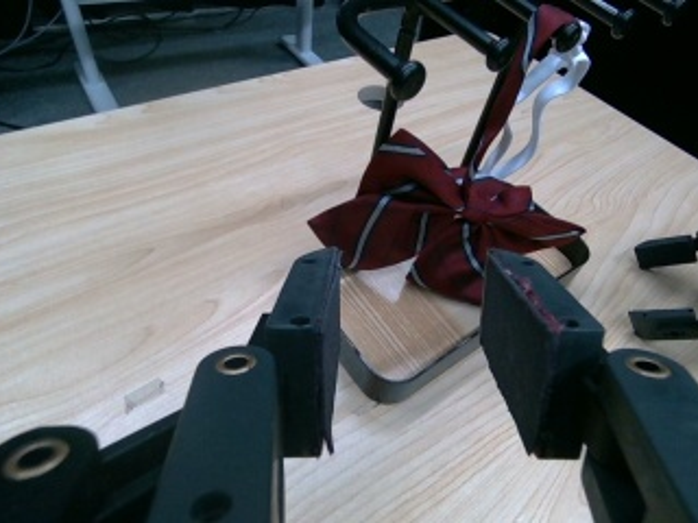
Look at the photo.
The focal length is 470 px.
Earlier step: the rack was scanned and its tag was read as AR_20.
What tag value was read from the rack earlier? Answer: AR_20
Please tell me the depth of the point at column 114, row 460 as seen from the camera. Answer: The point at column 114, row 460 sits about 6.1 centimetres away.
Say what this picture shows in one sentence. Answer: A dark red striped bow hangs on a black rack with a wooden base, with black gripper fingers in the foreground.
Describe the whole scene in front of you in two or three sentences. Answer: Your black gripper fingers are open above a light wood-grain table. Ahead of them is a black metal rack with a wood-look base, holding a dark red striped bow and a pale looped strap. Behind the table are a dark floor, pale metal legs and some cables.
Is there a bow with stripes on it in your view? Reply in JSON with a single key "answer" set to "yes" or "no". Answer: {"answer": "yes"}
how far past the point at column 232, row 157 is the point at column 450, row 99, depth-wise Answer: About 10.8 centimetres further away.
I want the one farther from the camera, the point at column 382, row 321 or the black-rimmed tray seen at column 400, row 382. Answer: It would be the point at column 382, row 321.
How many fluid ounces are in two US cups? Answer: 16 fluid ounces
